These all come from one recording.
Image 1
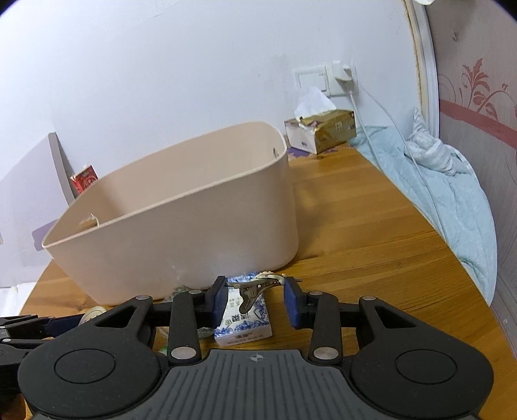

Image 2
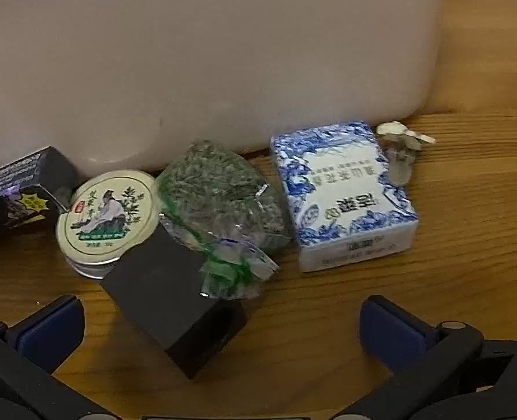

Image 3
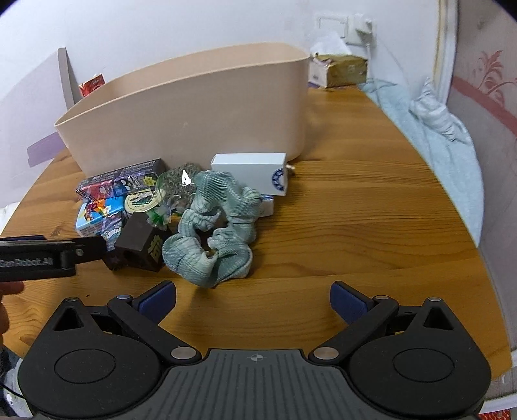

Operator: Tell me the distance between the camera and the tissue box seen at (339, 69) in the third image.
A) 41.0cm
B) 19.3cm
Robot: A) 41.0cm
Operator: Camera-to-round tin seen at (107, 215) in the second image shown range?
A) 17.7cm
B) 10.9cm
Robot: A) 17.7cm
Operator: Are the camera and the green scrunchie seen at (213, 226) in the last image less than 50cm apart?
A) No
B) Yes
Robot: B) Yes
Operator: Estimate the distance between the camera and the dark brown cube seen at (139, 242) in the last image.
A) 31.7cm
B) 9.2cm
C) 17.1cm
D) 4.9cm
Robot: C) 17.1cm
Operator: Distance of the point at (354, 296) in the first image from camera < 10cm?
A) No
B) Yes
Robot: A) No
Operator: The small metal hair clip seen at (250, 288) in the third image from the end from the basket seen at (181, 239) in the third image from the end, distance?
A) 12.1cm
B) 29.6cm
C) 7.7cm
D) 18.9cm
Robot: C) 7.7cm
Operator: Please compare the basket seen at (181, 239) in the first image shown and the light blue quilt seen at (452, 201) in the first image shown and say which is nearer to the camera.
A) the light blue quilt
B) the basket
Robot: B) the basket
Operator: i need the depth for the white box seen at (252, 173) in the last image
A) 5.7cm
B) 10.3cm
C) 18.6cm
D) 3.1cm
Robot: C) 18.6cm
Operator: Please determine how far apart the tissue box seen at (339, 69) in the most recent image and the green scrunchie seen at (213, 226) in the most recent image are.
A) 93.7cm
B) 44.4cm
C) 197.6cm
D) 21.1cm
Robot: B) 44.4cm
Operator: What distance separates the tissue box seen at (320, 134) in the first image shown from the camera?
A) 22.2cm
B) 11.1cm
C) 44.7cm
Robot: C) 44.7cm
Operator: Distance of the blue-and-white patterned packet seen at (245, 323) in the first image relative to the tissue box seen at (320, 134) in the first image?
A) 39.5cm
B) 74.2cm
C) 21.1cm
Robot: A) 39.5cm
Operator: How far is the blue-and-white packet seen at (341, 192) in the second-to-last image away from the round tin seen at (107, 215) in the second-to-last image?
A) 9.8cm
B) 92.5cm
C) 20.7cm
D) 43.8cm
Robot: A) 9.8cm
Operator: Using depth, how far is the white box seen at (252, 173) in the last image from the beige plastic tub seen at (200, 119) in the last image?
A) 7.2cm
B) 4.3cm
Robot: A) 7.2cm
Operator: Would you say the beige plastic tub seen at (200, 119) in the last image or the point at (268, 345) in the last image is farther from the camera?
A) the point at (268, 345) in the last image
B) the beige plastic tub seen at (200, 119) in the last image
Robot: B) the beige plastic tub seen at (200, 119) in the last image
